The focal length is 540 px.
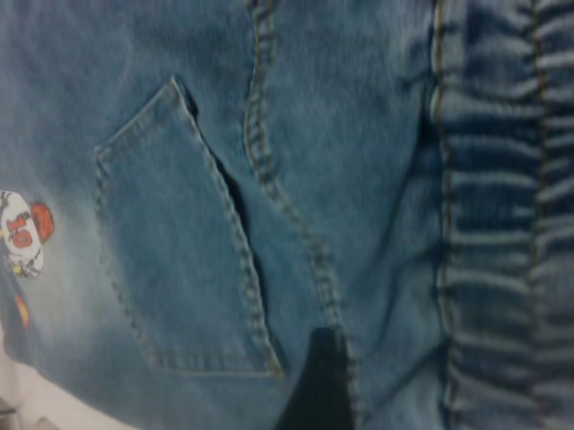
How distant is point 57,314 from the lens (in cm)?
36.8

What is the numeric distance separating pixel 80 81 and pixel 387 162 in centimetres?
18.4

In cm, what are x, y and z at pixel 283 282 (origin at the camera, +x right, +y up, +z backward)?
(0.0, -2.3, -19.8)

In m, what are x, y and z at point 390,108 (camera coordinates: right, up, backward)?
(0.029, 0.030, -0.147)

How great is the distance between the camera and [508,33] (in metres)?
0.126

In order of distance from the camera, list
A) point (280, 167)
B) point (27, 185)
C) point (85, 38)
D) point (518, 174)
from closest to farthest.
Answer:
1. point (518, 174)
2. point (280, 167)
3. point (85, 38)
4. point (27, 185)

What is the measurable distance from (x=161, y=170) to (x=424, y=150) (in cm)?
13.0

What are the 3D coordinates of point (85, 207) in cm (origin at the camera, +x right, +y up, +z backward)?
(-10.9, 0.7, -30.3)

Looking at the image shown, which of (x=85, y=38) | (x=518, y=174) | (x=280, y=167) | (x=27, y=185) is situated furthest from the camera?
(x=27, y=185)

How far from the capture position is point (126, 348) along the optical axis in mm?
308

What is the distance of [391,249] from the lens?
161mm

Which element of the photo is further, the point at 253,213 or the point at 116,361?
the point at 116,361

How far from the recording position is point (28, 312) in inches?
16.37

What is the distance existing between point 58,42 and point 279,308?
182 mm

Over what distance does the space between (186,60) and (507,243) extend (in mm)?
131

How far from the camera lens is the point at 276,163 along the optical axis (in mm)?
178

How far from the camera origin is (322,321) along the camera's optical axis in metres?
0.188

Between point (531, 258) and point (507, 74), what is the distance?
45mm

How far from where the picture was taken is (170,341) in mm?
268

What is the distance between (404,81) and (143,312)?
0.193 meters

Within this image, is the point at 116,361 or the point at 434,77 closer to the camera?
the point at 434,77

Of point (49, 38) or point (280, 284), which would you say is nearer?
point (280, 284)

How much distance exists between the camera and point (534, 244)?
13.5cm
